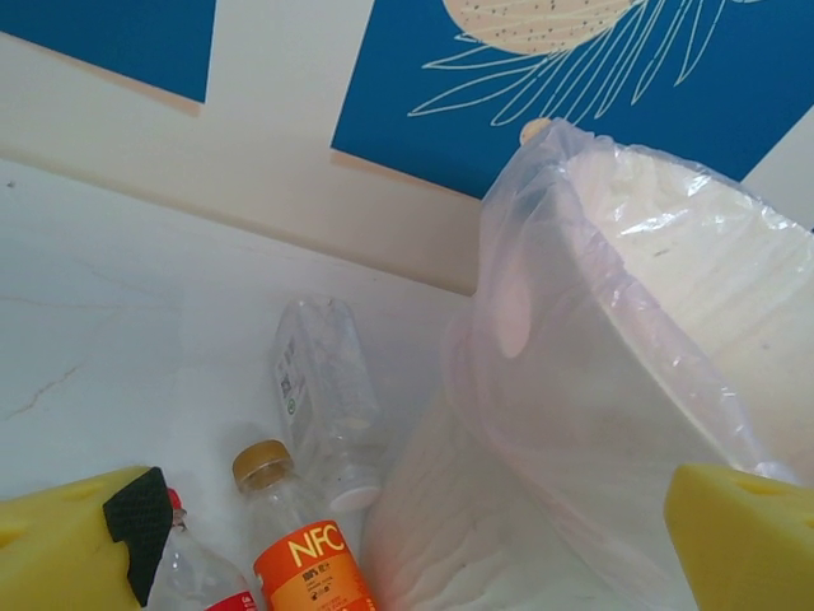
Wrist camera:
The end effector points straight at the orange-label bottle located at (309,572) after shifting 0.060 m to the left and 0.196 m down.
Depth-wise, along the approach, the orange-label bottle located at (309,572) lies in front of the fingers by 0.125 m.
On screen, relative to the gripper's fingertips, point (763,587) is lower.
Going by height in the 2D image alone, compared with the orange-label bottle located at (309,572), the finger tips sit higher.
